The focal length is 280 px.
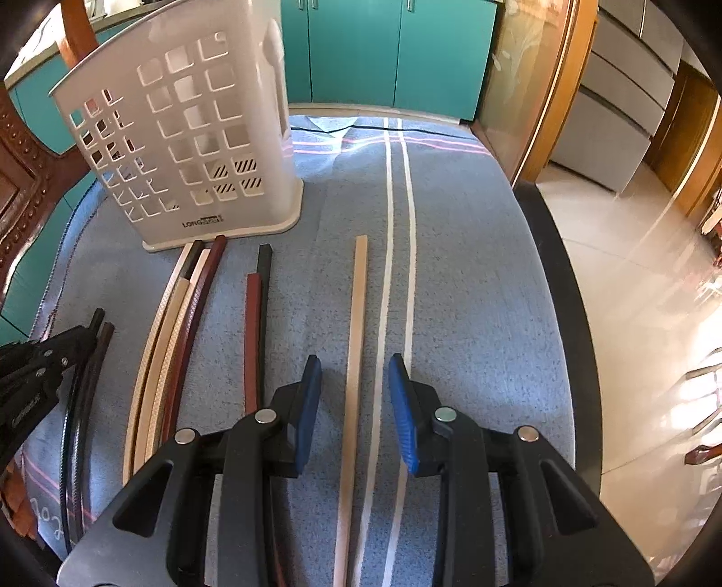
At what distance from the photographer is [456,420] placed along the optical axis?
2.88 inches

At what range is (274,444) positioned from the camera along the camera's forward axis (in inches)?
2.72

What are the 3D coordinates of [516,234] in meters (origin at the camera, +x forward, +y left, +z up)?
(0.165, -0.109, 0.042)

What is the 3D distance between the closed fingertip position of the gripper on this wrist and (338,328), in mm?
24

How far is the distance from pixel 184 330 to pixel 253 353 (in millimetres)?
49

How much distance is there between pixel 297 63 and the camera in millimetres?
1002

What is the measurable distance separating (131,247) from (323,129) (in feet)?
0.674

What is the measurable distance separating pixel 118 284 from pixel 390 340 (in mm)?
202

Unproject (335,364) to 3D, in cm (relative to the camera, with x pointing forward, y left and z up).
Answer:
(12.7, 1.0, -3.2)

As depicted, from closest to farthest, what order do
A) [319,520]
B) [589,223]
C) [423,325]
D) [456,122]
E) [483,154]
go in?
[319,520] → [423,325] → [483,154] → [589,223] → [456,122]

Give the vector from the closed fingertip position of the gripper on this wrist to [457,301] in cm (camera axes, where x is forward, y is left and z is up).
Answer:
(1.2, -5.2, 3.3)

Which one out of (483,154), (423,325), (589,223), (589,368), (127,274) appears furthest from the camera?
(589,223)

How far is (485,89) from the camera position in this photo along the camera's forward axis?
1026 mm

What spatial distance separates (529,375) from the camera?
0.112 metres

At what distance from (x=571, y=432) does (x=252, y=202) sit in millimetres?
214

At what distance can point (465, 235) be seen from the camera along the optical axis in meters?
0.166

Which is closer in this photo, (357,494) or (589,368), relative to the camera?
(357,494)

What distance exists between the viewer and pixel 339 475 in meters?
0.099

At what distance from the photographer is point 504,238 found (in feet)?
0.538

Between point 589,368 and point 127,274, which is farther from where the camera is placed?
point 589,368

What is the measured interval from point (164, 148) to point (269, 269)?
3.78 inches

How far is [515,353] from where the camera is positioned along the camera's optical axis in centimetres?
12.0

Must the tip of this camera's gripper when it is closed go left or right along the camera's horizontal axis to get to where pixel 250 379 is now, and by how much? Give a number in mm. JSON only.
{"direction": "left", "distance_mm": 51}

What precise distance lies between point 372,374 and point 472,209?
13.4cm

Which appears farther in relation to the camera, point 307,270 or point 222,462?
point 307,270

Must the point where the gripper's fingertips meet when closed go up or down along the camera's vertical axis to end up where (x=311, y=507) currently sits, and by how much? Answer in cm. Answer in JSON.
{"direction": "down", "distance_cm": 5.3}

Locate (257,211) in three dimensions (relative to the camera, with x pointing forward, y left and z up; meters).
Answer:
(0.159, 0.062, 0.052)
